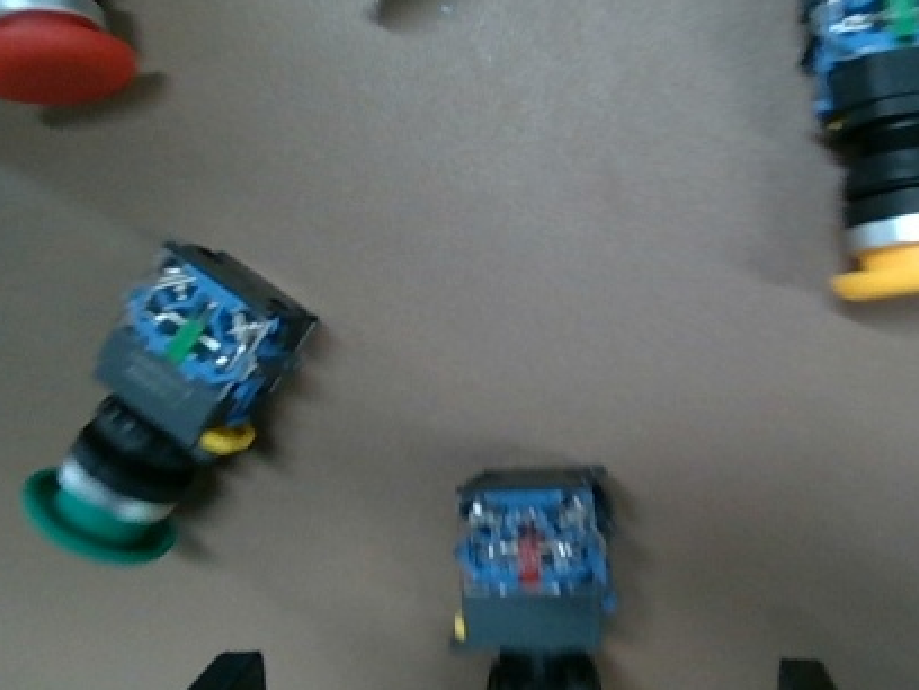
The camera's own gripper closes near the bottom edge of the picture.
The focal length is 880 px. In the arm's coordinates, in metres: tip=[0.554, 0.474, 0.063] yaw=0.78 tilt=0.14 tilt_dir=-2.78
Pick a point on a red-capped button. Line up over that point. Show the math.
Red-capped button: pixel (37, 57)
Spot straight below the gripper: (558, 613)
Error right in the image ~ -0.119 m
Error up in the image ~ 0.129 m
Image right, in the arm's axes = (cos(yaw), sin(yaw)) = (cos(0.78), sin(0.78)) = (0.711, 0.703)
Image up, in the arm's axes = (-sin(yaw), cos(yaw)) = (-0.703, 0.711)
Move = error right * image right + error up * image up = -0.119 * (0.711, 0.703) + 0.129 * (-0.703, 0.711) = (-0.175, 0.008) m
Goal = tip + move = (0.554, 0.474) + (-0.175, 0.008) = (0.379, 0.482) m
Length of the move = sqrt((-0.175)**2 + 0.008**2) = 0.175 m
Lined up already (within 0.02 m)? 0.175 >= 0.02, so no
